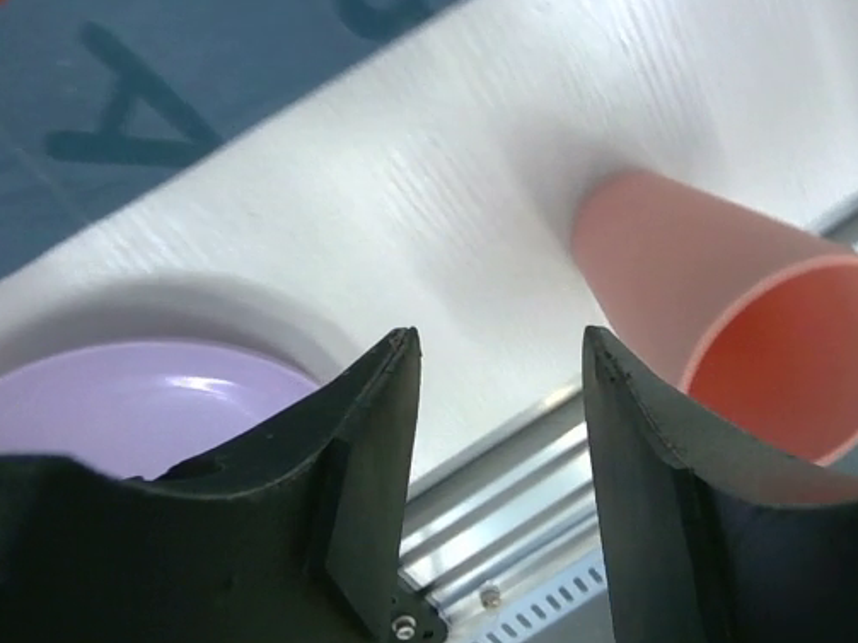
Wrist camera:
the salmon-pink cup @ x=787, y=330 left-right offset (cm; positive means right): +11.3
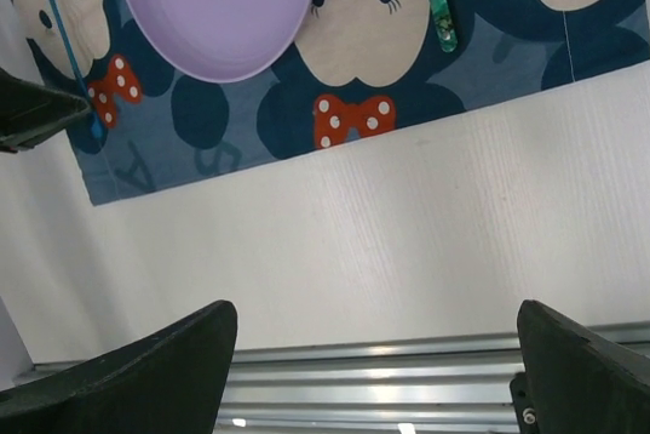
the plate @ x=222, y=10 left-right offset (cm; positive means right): -13.8
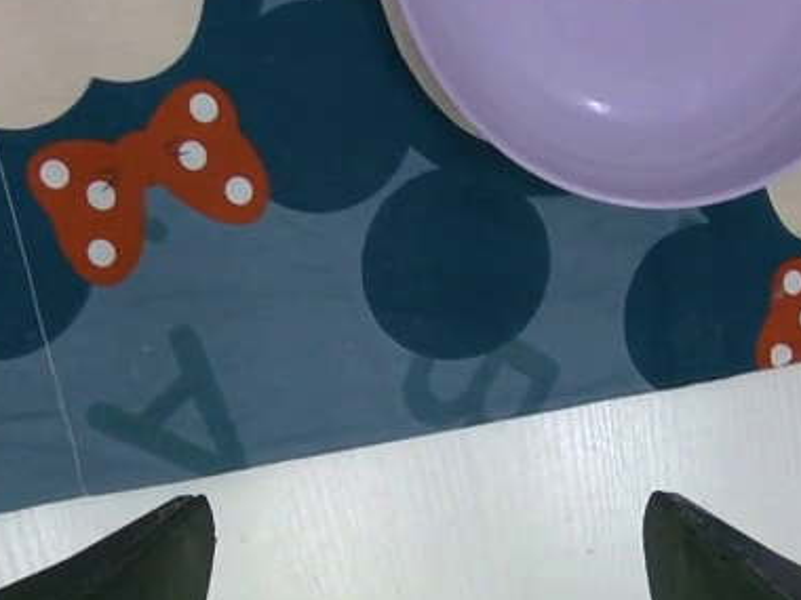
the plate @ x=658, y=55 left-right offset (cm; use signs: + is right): +8.6
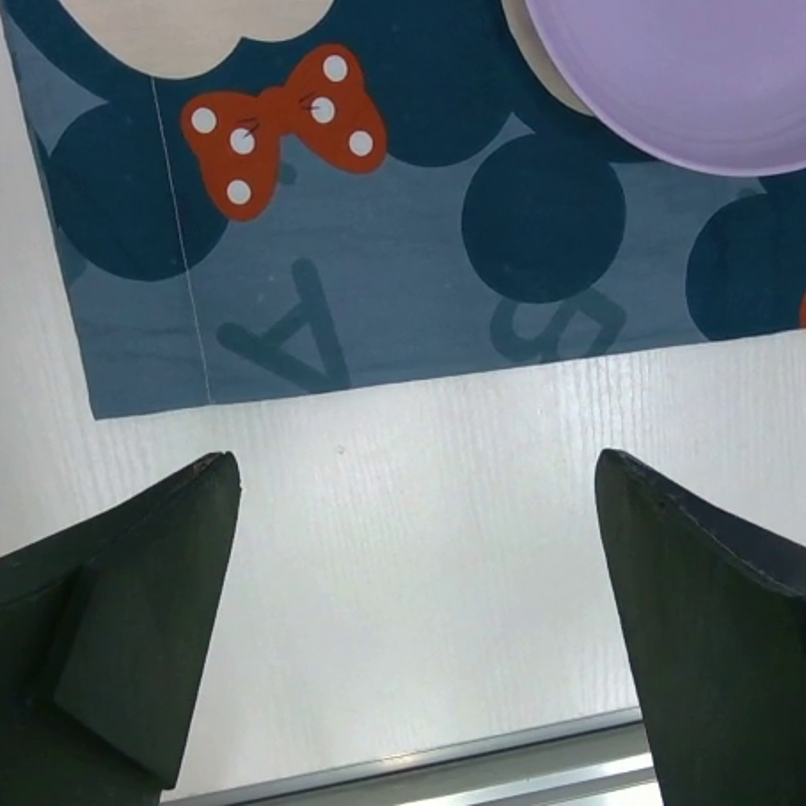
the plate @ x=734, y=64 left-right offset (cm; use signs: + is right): +13.3
